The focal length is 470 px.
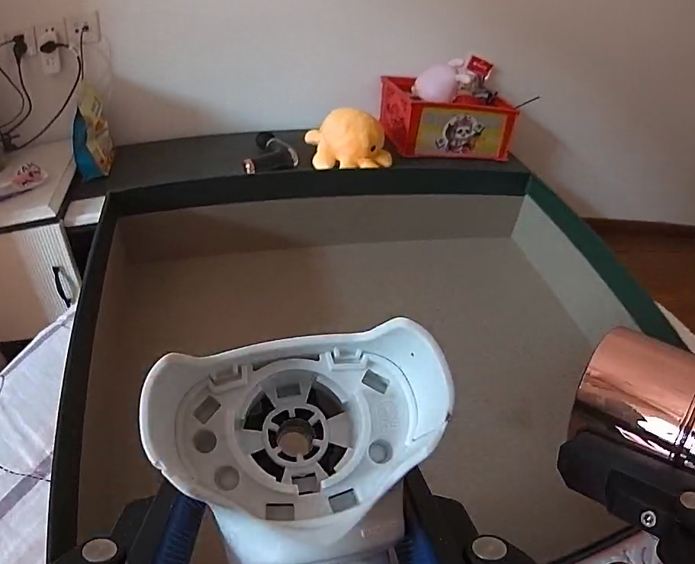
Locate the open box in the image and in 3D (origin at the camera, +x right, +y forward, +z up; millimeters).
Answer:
[299,309], at (-27, 262, -15)

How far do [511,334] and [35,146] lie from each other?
1220 millimetres

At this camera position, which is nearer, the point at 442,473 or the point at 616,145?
the point at 442,473

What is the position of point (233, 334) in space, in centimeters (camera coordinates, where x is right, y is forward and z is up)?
(-6.1, 24.4, -2.7)

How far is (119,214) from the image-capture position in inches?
9.64

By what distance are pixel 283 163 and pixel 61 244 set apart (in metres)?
0.507

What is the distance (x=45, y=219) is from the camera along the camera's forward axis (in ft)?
2.634

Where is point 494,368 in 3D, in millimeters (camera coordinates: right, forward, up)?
(82, 247, -46)

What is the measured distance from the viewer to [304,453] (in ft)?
0.267

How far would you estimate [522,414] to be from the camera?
0.224 m

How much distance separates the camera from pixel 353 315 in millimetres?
264

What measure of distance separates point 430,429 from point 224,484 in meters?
0.037

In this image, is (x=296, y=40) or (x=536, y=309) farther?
(x=296, y=40)

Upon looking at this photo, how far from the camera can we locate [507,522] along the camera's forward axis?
0.177m

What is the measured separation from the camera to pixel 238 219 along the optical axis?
10.61 inches

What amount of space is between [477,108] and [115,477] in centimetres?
117.4

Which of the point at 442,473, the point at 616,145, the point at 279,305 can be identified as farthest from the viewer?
the point at 616,145

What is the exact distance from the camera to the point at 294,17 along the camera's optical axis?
3.430 feet
